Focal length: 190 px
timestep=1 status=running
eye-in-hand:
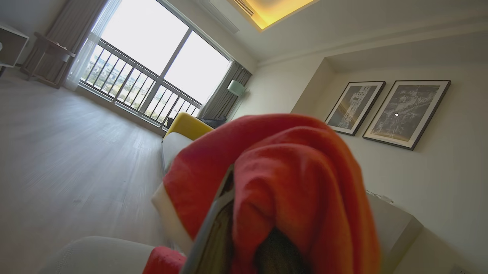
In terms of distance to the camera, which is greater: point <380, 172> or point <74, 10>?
Point <74, 10> sits farther back.

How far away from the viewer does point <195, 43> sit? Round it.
Its depth is about 11 ft.

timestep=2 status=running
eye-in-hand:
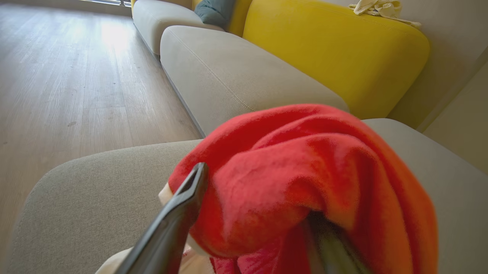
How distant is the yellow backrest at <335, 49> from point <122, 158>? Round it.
Roughly 3 ft in a straight line.

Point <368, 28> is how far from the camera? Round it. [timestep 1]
6 ft or so.

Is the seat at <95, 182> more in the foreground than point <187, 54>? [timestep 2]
Yes

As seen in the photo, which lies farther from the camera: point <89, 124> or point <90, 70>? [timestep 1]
My answer is point <90, 70>.

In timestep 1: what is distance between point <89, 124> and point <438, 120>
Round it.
10 ft

